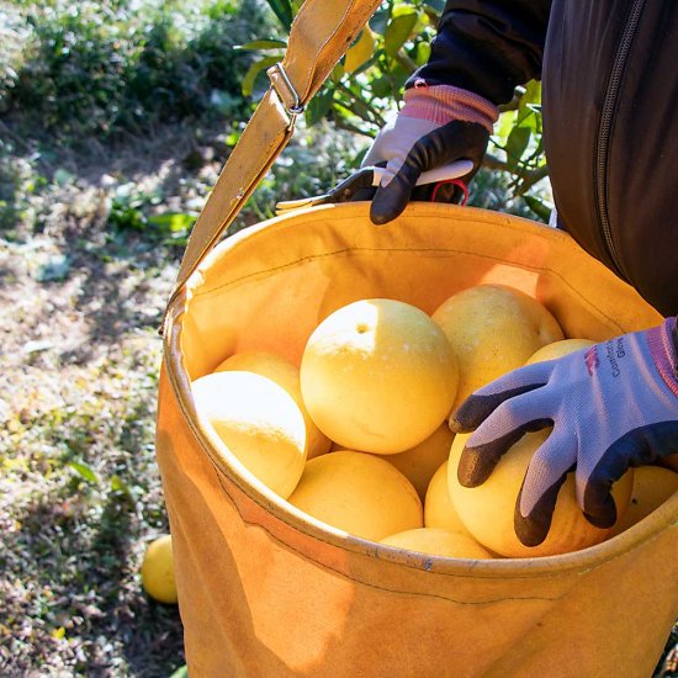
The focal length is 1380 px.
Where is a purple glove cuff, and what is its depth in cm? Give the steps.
Pixel: (448, 105)
Edges: (404, 98), (498, 114)
Span in pixels = sqrt((498 - 404)**2 + (114 - 98)**2) = 95 px
Actual span ~ 9.1 cm
Distance = focal length * actual span / span in pixels = 1380 * 9.1 / 95 = 132.2 cm
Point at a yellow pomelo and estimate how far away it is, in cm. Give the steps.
Pixel: (502, 503)
Edges: (450, 486), (620, 515)
Span in pixels = sqrt((620 - 450)**2 + (515 - 486)**2) = 172 px
Actual span ~ 13.4 cm
Distance = focal length * actual span / span in pixels = 1380 * 13.4 / 172 = 107.5 cm
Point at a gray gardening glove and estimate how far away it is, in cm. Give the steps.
Pixel: (427, 142)
Edges: (370, 210), (477, 95)
Span in pixels = sqrt((477 - 370)**2 + (210 - 95)**2) = 157 px
Actual span ~ 15.0 cm
Distance = focal length * actual span / span in pixels = 1380 * 15.0 / 157 = 131.8 cm
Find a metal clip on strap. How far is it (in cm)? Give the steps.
Pixel: (285, 91)
Edges: (273, 65), (297, 115)
Span in pixels = sqrt((297 - 273)**2 + (115 - 65)**2) = 55 px
Actual span ~ 4.5 cm
Distance = focal length * actual span / span in pixels = 1380 * 4.5 / 55 = 112.9 cm
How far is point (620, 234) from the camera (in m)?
1.116
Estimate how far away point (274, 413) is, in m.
1.159
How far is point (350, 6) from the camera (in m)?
1.098
